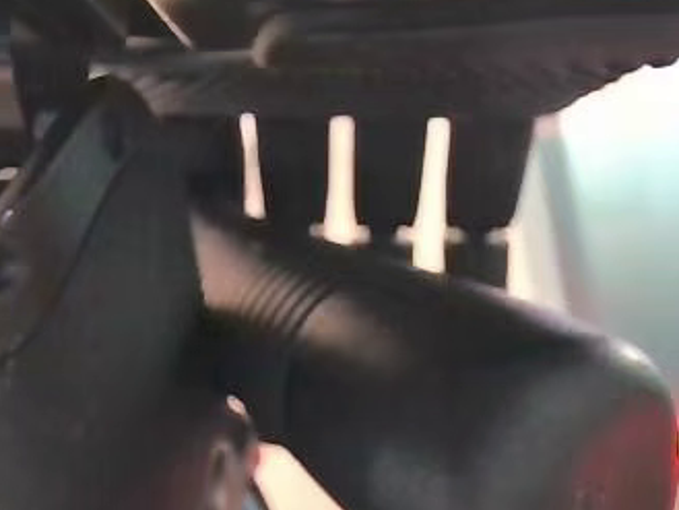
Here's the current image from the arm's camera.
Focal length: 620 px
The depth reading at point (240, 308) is 0.084 m.
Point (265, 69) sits 0.072 m from the camera.
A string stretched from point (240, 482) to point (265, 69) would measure 0.057 m.
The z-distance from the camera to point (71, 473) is 0.060 m.
